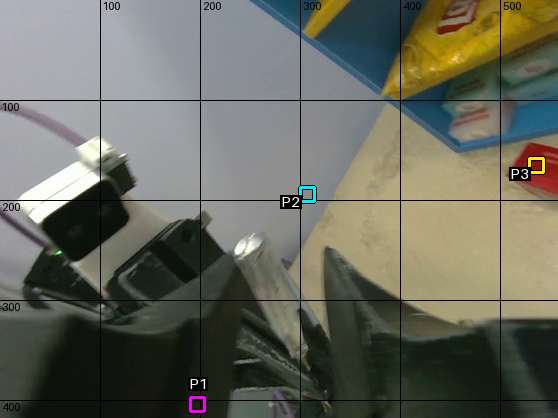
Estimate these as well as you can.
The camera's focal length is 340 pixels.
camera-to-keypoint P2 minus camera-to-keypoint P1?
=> 71.1 cm
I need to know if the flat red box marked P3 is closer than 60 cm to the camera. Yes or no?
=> Yes
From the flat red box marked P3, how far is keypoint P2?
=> 50.2 cm
